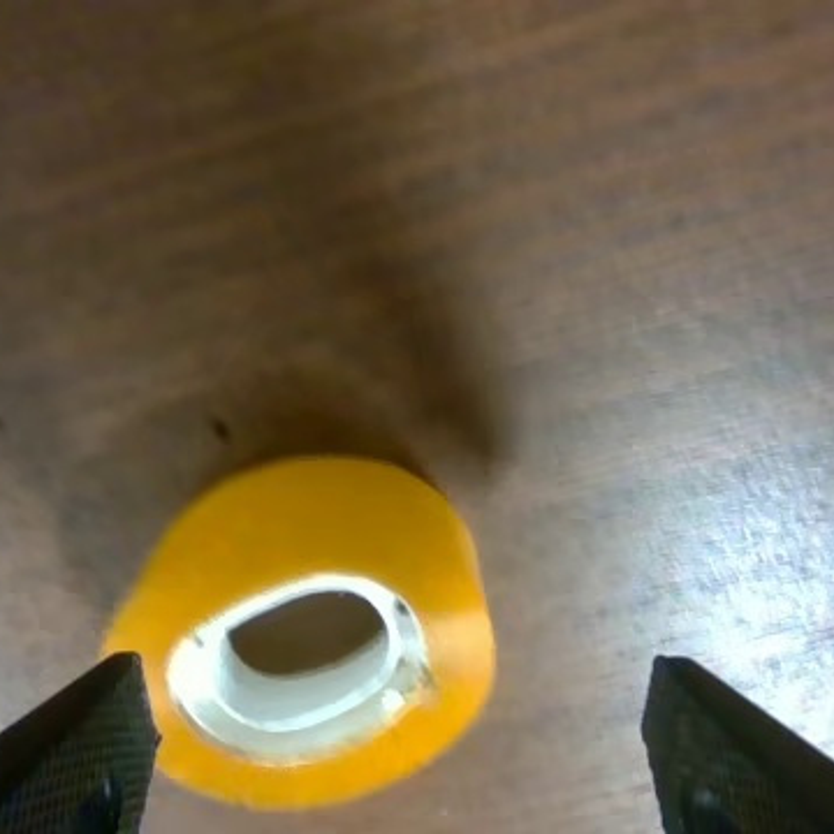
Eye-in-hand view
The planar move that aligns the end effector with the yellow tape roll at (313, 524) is 0.5 inches left and 0.5 inches up.
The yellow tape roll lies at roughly 4.1 inches from the camera.
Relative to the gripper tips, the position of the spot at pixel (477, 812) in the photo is lower.
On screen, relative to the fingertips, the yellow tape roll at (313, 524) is higher.
